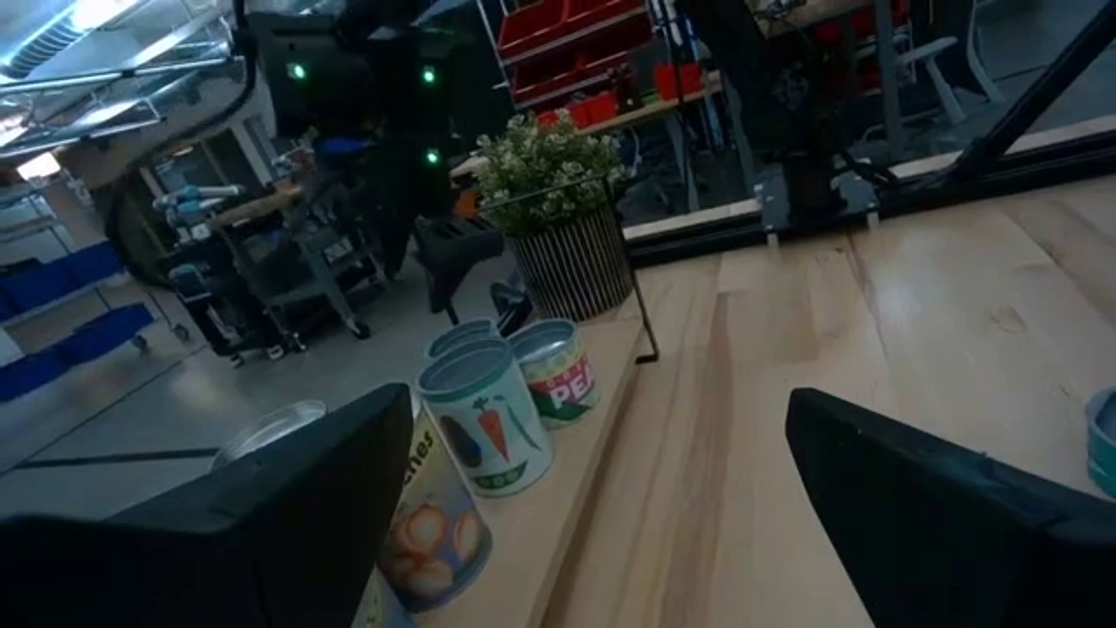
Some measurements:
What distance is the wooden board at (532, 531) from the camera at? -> 32.6 cm
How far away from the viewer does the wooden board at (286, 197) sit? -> 344.6 cm
